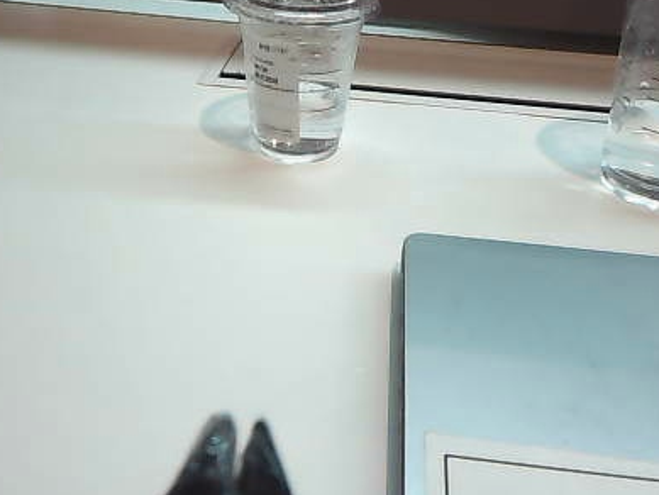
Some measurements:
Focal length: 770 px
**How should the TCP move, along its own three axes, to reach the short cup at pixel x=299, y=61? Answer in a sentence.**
It's 0.4 cm to the left, 10.3 cm down and 36.1 cm forward in the gripper's frame.

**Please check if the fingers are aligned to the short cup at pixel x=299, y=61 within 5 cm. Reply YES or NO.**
NO

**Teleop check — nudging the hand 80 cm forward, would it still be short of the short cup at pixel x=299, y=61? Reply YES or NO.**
NO

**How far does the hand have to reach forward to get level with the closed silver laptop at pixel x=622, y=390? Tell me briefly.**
15.5 cm in the pointing direction.

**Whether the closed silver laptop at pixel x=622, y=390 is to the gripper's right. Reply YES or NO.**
YES

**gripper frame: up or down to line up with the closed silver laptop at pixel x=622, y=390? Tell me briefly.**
Go down.

